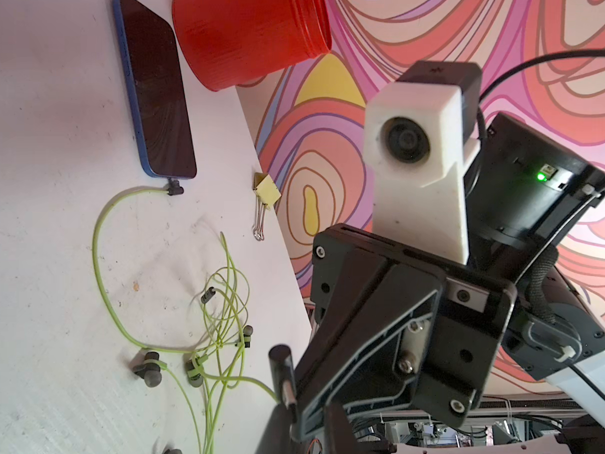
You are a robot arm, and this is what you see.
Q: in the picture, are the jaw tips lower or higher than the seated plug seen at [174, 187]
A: Lower
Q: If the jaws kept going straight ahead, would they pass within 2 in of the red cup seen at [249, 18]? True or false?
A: False
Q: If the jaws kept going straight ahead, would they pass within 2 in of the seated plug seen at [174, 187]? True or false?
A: False
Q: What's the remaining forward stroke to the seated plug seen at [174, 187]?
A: Approx. 9.4 in
